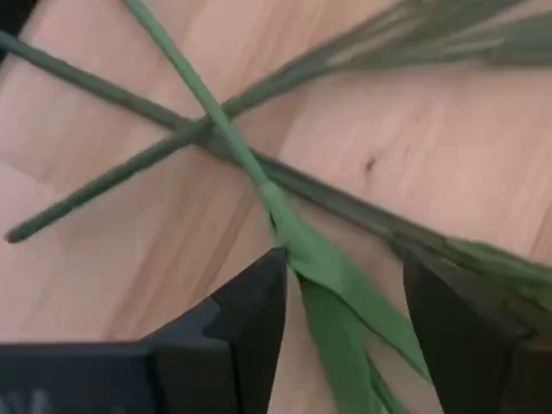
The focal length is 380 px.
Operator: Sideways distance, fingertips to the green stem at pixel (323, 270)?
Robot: 0.007 metres left
